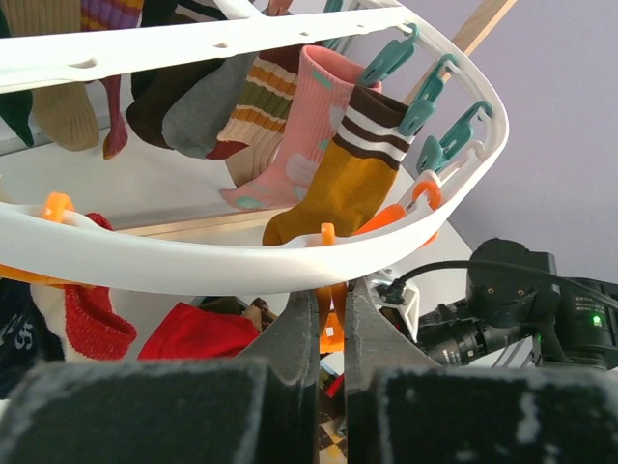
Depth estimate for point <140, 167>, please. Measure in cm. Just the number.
66.3

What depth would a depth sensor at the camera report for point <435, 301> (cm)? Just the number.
76.2

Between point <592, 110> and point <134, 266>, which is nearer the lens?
point <134, 266>

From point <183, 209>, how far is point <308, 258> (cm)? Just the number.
57.4

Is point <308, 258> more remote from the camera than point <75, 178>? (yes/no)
no

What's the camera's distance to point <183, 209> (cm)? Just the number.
65.8

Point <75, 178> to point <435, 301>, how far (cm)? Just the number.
62.3

